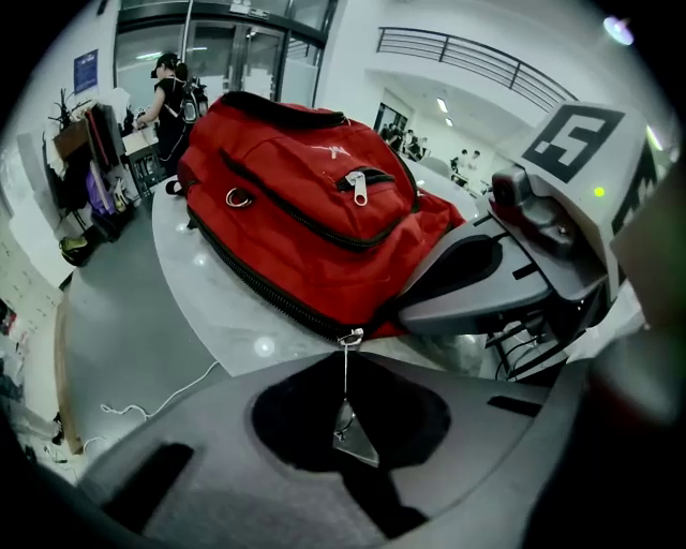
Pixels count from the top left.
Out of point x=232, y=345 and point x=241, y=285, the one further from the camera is point x=241, y=285.
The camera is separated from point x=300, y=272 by 131 millimetres.
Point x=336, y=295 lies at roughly 122 millimetres from the camera.
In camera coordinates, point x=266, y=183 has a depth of 137 millimetres.
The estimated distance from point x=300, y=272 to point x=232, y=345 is 79 millimetres.
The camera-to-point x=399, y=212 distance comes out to 187 millimetres.
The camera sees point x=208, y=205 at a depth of 135 millimetres.
